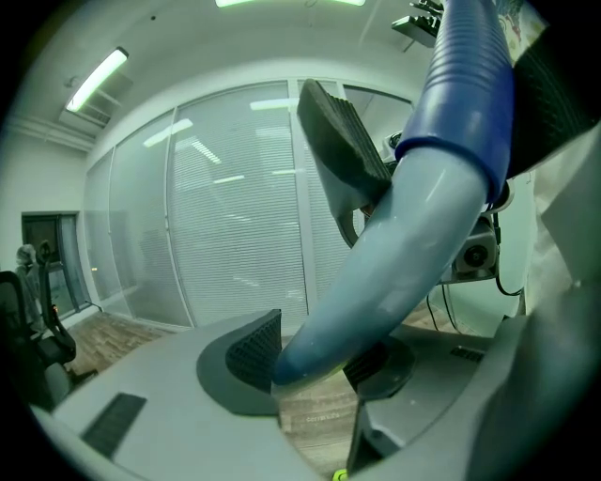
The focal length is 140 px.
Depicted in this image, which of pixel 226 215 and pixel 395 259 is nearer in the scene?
pixel 395 259

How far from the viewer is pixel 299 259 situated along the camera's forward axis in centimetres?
113.8

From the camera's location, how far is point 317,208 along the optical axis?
109.9 cm

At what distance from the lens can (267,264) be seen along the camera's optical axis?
112.0cm

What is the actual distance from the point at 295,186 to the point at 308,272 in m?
0.706

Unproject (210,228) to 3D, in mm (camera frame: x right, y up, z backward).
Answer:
(-782, 94, -1053)

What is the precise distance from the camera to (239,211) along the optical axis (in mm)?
1060

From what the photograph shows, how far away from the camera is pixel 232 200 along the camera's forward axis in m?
1.045

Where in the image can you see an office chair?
[19, 318]

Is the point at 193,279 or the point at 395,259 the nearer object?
the point at 395,259

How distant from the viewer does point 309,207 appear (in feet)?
3.574

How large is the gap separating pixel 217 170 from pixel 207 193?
0.215 m

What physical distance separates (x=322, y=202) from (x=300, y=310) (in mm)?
953

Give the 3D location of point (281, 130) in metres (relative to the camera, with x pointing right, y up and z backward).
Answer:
(-0.198, 0.921, -1.005)

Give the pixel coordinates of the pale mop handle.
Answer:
(393,245)

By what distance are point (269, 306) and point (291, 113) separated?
1.703 m

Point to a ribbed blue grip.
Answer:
(470, 85)

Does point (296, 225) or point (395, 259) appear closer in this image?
point (395, 259)

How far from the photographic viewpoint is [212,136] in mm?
959

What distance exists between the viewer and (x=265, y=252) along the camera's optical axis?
3.635ft
